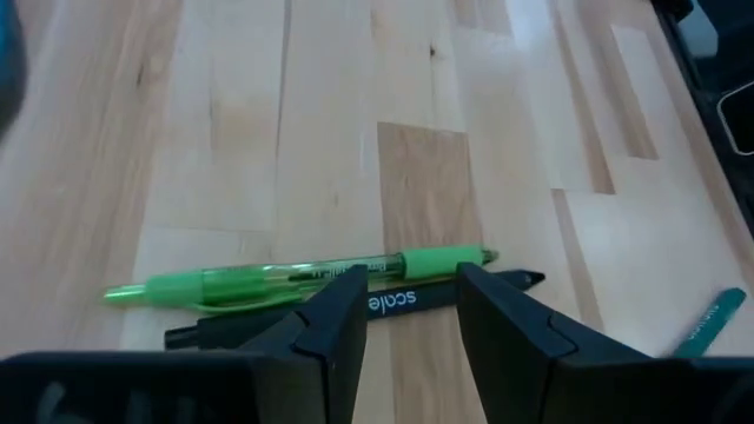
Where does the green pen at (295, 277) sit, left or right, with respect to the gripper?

left

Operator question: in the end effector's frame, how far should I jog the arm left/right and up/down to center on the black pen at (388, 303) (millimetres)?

7 mm left and 23 mm down

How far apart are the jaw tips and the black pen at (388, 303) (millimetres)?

34 mm

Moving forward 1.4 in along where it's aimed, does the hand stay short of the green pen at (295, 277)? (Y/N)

N

